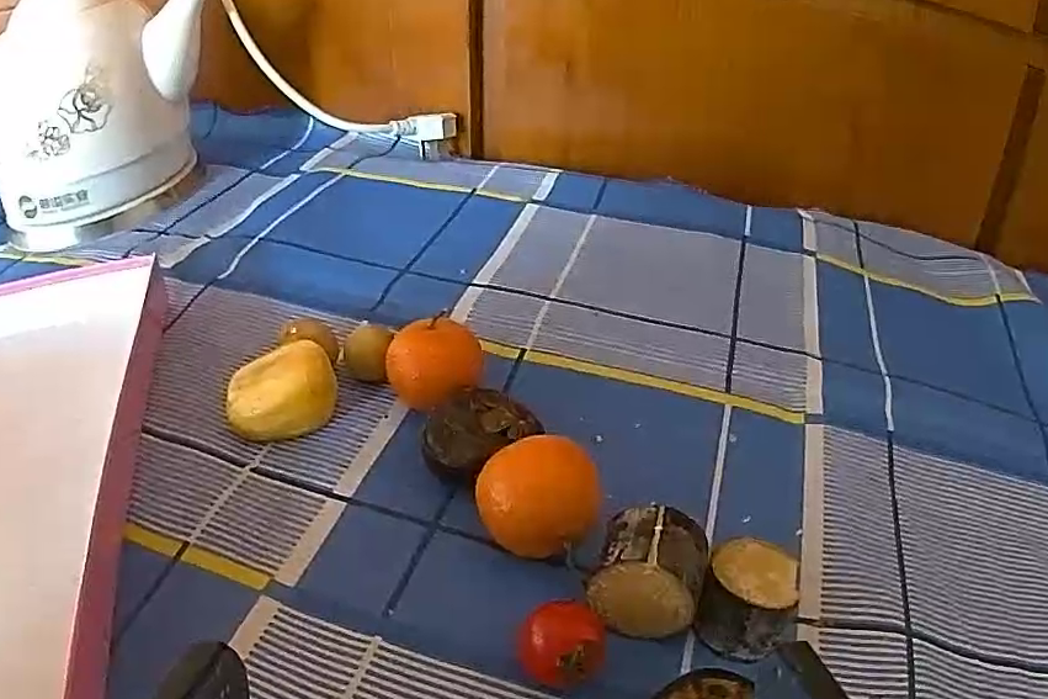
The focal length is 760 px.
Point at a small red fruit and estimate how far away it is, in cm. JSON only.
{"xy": [560, 641], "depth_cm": 20.9}
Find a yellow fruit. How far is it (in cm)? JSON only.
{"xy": [286, 391], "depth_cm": 28.5}
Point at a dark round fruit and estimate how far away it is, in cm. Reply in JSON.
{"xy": [471, 424], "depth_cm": 27.6}
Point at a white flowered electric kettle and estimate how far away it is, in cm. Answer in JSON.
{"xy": [81, 118], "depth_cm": 38.2}
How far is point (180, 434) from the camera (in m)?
0.29
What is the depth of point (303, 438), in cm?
29.7
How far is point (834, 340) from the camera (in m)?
0.36
